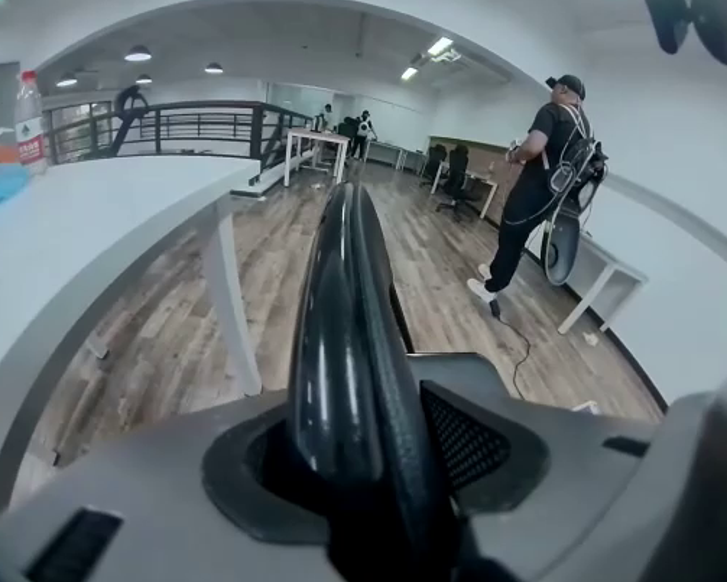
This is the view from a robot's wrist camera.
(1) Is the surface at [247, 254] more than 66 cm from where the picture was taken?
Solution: yes
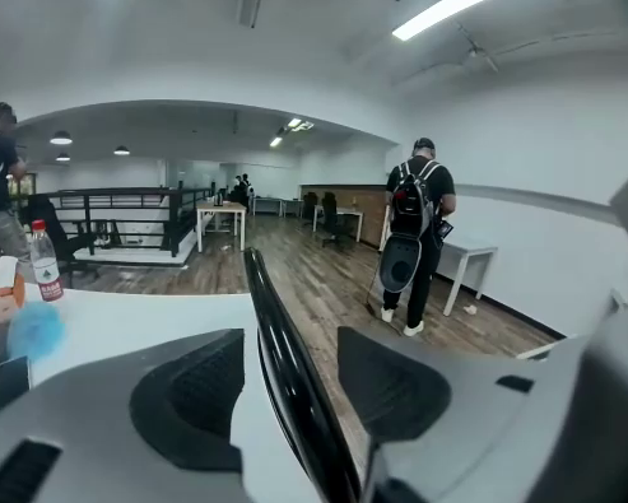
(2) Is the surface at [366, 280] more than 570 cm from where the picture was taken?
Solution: no
